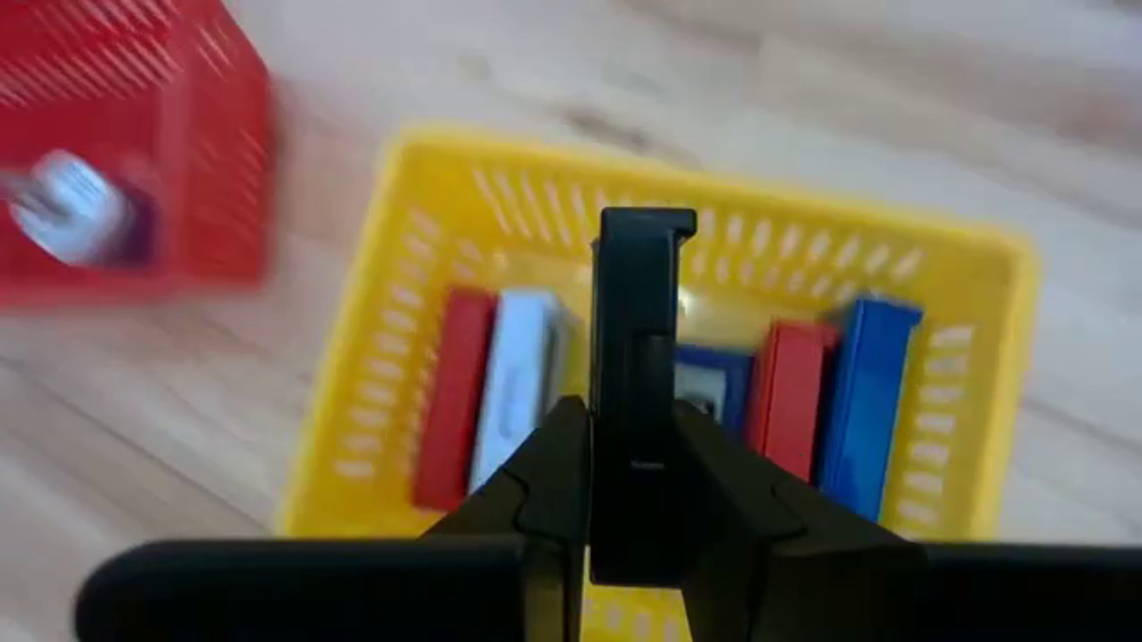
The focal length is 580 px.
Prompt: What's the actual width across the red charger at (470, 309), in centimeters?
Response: I'd estimate 1.3 cm.

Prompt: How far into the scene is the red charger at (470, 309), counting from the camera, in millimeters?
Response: It's roughly 165 mm from the lens.

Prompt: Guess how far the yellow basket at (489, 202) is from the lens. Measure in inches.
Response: The yellow basket at (489, 202) sits about 6.6 in away.

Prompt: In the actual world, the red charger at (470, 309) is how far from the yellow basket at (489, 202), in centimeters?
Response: Somewhere around 3.2 cm.

